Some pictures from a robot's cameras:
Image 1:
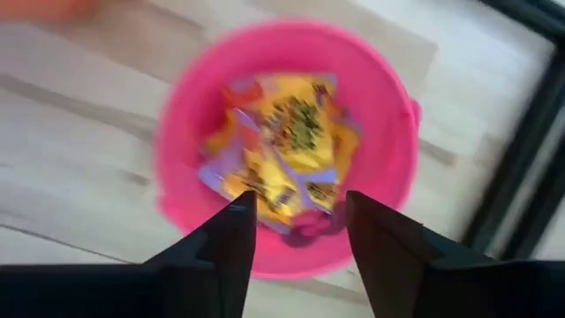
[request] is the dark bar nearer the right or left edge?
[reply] right
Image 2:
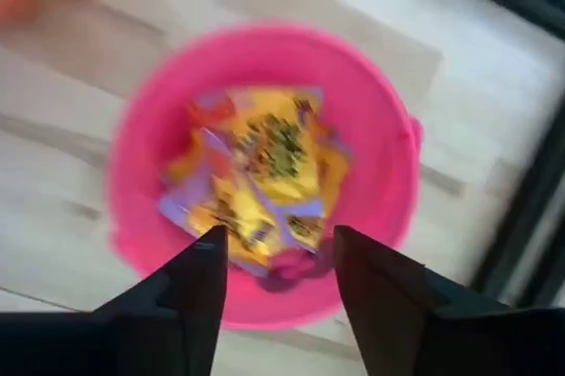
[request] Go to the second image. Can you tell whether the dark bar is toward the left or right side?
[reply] right
